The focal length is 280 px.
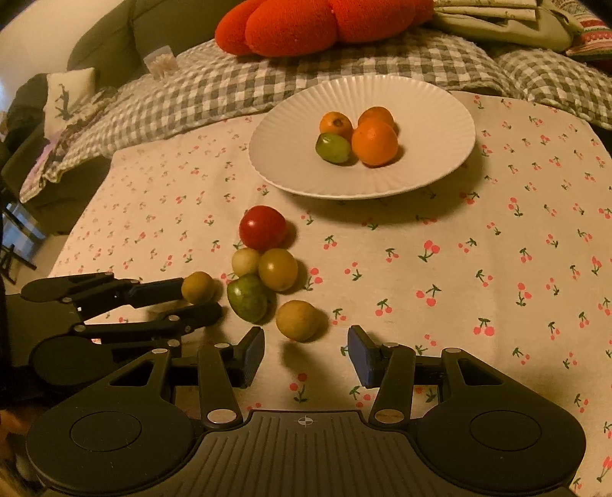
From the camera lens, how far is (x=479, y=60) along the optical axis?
26.8 centimetres

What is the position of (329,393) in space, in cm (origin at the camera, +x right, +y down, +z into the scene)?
(1.3, 7.9, 16.1)

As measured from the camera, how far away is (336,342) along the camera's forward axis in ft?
0.582

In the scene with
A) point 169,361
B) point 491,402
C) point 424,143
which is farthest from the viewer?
point 424,143

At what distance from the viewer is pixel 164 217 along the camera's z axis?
302 millimetres

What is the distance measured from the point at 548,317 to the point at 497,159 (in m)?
0.161

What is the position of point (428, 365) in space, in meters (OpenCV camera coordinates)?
(0.040, 0.033, 0.084)

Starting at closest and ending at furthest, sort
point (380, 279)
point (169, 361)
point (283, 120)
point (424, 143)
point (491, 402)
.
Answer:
1. point (491, 402)
2. point (169, 361)
3. point (380, 279)
4. point (424, 143)
5. point (283, 120)

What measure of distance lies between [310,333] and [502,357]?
0.410ft

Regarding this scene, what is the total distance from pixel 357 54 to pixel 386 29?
0.192 feet

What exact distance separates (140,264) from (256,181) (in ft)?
0.506

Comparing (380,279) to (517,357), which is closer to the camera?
(517,357)

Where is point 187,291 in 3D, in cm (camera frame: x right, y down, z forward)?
(-9.3, 2.1, 20.8)

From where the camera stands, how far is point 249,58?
367mm

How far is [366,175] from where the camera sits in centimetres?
22.8

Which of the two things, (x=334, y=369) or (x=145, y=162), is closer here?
(x=334, y=369)

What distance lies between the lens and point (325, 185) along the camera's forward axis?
0.217 m

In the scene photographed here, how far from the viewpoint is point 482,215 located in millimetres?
194

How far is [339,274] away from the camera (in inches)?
8.03

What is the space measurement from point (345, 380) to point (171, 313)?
12.0 centimetres

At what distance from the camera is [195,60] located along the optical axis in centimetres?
51.7

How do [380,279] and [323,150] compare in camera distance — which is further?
[323,150]

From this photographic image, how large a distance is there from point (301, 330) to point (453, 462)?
0.138 meters
